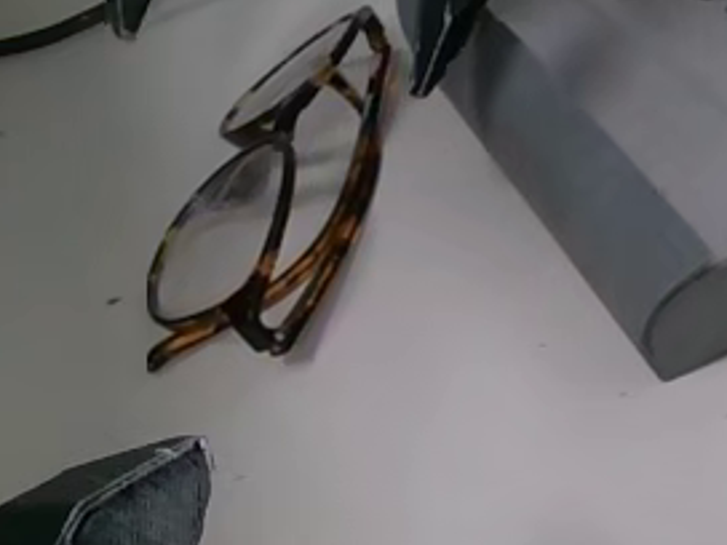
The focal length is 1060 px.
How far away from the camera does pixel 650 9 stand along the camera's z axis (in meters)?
0.323

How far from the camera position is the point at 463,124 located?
29.4cm

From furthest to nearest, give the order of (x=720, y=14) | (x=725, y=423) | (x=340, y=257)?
(x=720, y=14) → (x=340, y=257) → (x=725, y=423)

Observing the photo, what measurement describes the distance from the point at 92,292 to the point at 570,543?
0.444ft

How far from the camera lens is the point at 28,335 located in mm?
257

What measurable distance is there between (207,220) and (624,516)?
0.137m

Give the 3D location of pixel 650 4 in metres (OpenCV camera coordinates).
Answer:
(0.088, -0.081, 0.325)

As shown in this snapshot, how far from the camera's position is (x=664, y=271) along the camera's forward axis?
20.8cm

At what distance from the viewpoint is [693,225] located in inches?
8.16

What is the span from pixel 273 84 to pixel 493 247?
0.315ft

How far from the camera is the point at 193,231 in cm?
27.6

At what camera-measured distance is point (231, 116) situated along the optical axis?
309 mm

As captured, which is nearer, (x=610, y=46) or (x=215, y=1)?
(x=610, y=46)

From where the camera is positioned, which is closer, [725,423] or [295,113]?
[725,423]

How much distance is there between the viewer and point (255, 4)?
1.150 feet

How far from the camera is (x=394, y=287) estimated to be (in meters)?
0.251

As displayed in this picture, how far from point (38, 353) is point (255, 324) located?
5.7cm

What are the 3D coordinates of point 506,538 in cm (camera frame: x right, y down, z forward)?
(2.7, 5.0, 19.3)

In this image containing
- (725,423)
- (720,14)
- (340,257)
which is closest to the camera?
(725,423)

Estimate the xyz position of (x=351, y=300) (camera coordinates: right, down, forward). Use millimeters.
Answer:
(-2, 7, 250)

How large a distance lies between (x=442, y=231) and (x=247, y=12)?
122 millimetres

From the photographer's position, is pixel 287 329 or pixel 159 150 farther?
pixel 159 150

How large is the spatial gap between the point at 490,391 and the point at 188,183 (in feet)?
0.366
